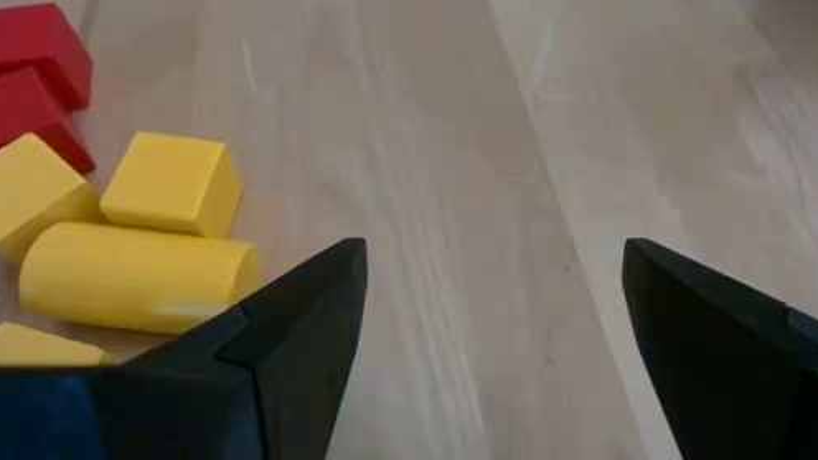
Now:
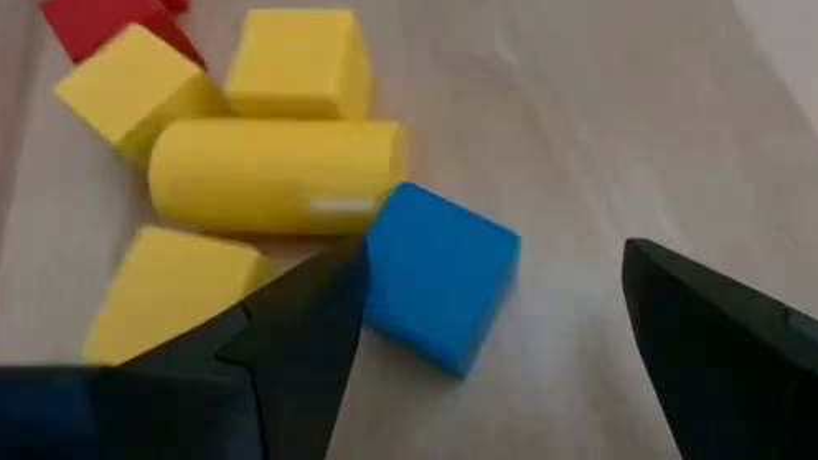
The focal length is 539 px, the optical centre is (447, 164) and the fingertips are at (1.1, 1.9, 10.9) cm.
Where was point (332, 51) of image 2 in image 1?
[199, 180]
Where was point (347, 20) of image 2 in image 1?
[218, 152]
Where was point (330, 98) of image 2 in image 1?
[191, 220]
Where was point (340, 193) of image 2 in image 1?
[190, 302]
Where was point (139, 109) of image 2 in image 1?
[21, 214]
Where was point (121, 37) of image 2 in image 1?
[14, 145]
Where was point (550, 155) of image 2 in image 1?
[378, 279]
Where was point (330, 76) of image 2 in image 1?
[194, 201]
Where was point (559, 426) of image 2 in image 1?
out of view
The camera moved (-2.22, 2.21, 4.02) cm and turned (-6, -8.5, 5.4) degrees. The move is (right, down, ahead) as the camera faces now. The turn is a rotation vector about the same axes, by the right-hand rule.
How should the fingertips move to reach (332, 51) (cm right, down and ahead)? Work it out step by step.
Match in image 1: (199, 180)
Lens distortion: small
Without the rotation = (199, 180) rotated by (6, 8.5, -5.4) degrees = (290, 143)
Parallax in y = 143 - 51 = 92 px
Pixels from centre = 143 - 164 = -21 px
Depth = (focal length × move down - pixels from centre × move ahead) / parallax = (539 × 2.21 - (-21) × 4.02) / 92 = (1191.19 - (-84.42)) / 92 = 1275.61 / 92 = 13.9 cm
Right of the camera = (x - centre x) × depth / focal length = (332 - 447) × 13.9 / 539 = -3.0 cm
Down from the camera = (y - centre y) × depth / focal length = (51 - 164) × 13.9 / 539 = -2.9 cm
Offset = (right, down, depth) - fingertips = (-3.0, -2.9, 13.9) - (1.1, 1.9, 10.9) = (-4.1, -4.8, 3.0) cm
If I closed now, would that point be between the fingertips? no
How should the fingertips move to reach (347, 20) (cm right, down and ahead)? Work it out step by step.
Match in image 1: (218, 152)
Lens distortion: small
Without the rotation = (218, 152) rotated by (6, 8.5, -5.4) degrees = (304, 114)
Parallax in y = 114 - 20 = 94 px
Pixels from centre = 114 - 164 = -50 px
Depth = (focal length × move down - pixels from centre × move ahead) / parallax = (539 × 2.21 - (-50) × 4.02) / 94 = (1191.19 - (-201)) / 94 = 1392.19 / 94 = 14.8 cm
Right of the camera = (x - centre x) × depth / focal length = (347 - 447) × 14.8 / 539 = -2.7 cm
Down from the camera = (y - centre y) × depth / focal length = (20 - 164) × 14.8 / 539 = -4.0 cm
Offset = (right, down, depth) - fingertips = (-2.7, -4.0, 14.8) - (1.1, 1.9, 10.9) = (-3.8, -5.9, 3.9) cm
If I closed now, would that point be between the fingertips? no
